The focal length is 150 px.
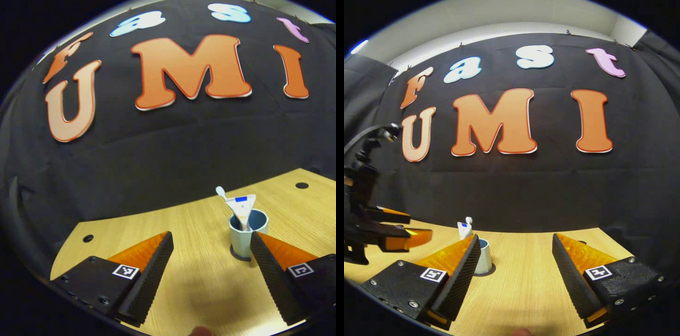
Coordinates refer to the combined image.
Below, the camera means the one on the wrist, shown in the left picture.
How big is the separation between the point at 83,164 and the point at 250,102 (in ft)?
2.089

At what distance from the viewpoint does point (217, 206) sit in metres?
0.518

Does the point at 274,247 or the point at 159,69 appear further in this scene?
the point at 159,69

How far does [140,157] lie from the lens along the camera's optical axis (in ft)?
1.571

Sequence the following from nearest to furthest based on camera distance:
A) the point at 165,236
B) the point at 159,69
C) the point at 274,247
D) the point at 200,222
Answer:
the point at 274,247 → the point at 165,236 → the point at 159,69 → the point at 200,222

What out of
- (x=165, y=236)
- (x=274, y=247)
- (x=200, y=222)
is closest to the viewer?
(x=274, y=247)

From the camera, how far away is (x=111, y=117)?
0.420 m

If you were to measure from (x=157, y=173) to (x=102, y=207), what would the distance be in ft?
0.978

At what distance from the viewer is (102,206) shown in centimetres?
56.0

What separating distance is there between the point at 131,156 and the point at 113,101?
20.7 centimetres

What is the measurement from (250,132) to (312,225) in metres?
0.408

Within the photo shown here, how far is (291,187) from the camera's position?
426 millimetres

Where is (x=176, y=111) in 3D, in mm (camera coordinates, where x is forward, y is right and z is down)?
(430, 17, -197)

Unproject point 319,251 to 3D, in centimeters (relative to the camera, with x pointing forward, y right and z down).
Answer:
(14.0, 30.6, 21.4)

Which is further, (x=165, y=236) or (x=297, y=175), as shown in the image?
(x=297, y=175)

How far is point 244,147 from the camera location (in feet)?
1.559

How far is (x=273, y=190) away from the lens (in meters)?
0.456

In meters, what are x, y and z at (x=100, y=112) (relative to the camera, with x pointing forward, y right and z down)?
(0.412, -0.227, -0.194)

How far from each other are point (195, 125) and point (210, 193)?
288mm

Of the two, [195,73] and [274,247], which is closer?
[274,247]

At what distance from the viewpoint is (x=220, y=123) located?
44.8 cm

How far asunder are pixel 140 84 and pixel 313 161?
33.16 inches

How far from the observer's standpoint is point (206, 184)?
522 millimetres
